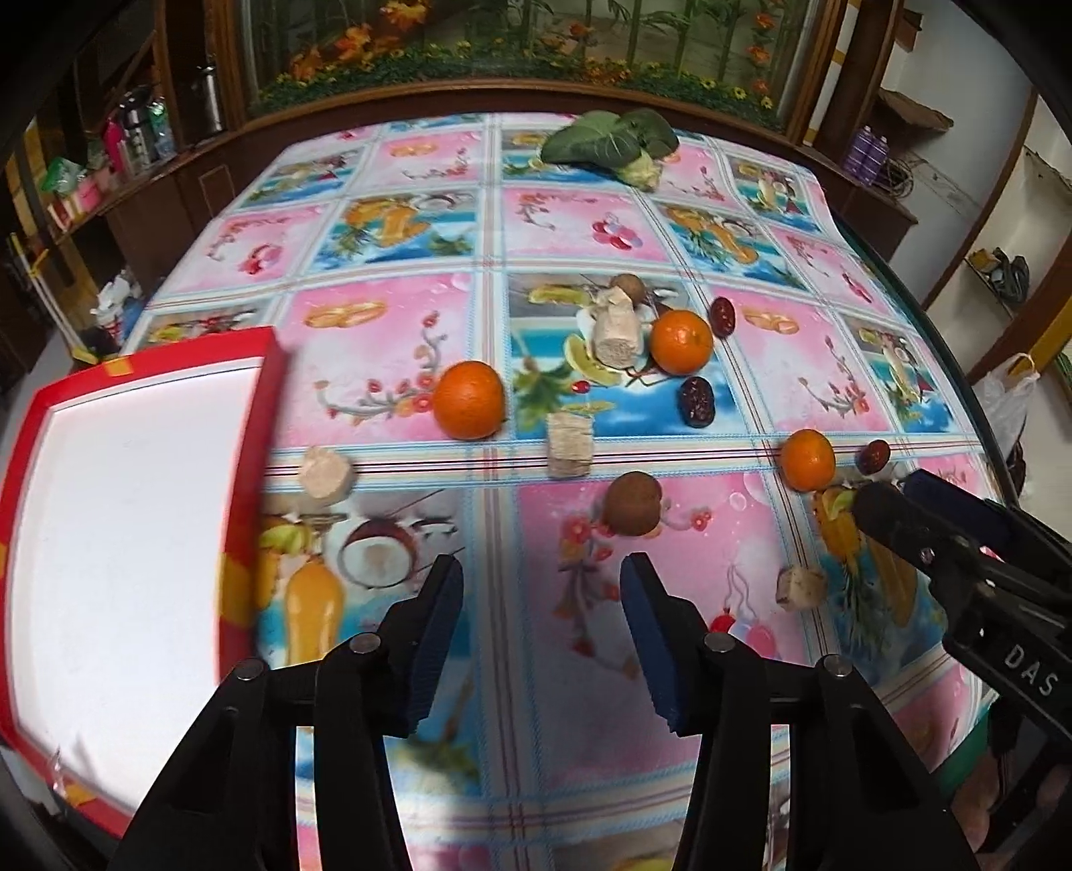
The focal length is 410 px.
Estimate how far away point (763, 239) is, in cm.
33.4
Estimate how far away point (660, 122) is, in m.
0.310
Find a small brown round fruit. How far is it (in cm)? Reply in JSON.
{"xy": [630, 503], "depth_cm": 15.7}
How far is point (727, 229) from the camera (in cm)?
33.1
